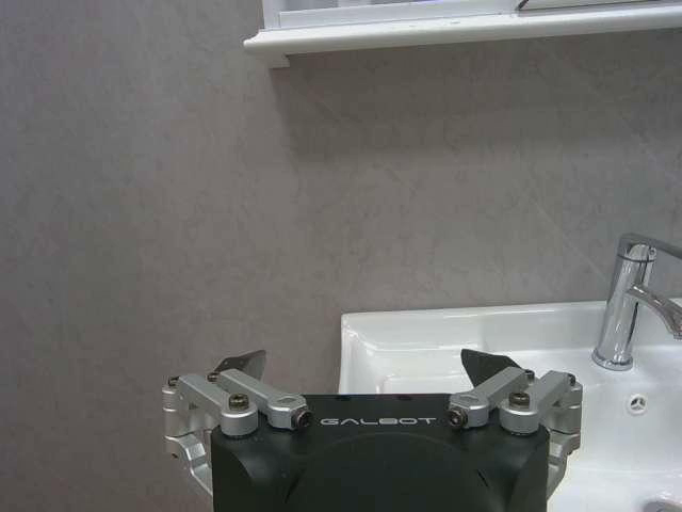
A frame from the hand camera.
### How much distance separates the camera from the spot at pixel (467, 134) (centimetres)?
Around 58.1 centimetres.

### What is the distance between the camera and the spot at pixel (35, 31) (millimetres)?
Around 559 millimetres.

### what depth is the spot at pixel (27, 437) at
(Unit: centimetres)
Around 76.4 centimetres.

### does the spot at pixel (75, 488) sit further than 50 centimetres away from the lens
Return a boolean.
True

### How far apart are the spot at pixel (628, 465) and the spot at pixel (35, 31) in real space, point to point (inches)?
Around 38.8 inches.

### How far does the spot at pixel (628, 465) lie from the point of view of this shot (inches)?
Around 21.8 inches.

